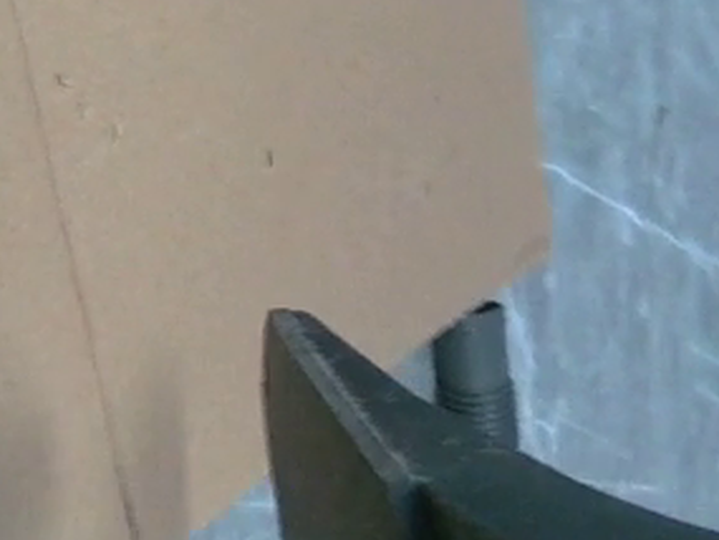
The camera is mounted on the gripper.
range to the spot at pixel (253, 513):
34.4 centimetres
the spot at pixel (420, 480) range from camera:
8.9 centimetres
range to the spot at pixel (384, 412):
10.6 centimetres
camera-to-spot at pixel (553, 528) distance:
8.0 centimetres
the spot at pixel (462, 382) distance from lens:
39.7 centimetres
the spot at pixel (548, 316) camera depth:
46.3 centimetres
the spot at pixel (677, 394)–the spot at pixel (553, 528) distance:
49.6 centimetres
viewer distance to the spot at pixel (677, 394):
55.7 centimetres
